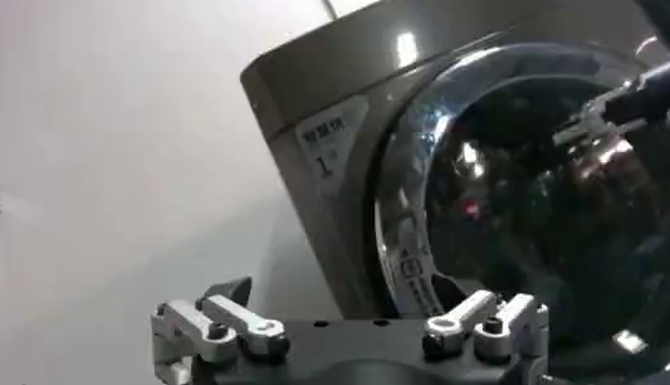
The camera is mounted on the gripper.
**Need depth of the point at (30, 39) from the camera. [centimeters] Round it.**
130 cm

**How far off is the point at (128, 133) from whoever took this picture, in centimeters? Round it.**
125 cm

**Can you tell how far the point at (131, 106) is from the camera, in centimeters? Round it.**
127 cm

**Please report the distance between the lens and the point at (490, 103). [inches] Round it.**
25 in

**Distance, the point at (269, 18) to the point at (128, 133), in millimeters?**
581 mm

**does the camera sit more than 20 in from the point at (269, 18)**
yes

